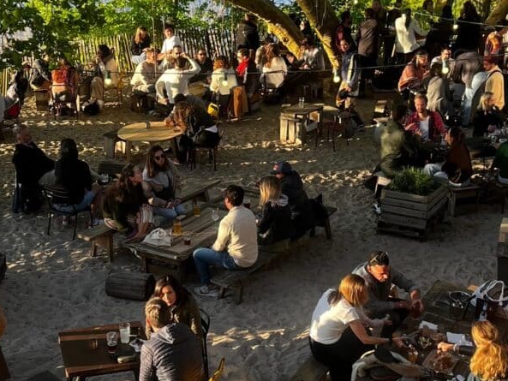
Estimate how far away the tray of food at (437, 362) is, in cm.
681.2
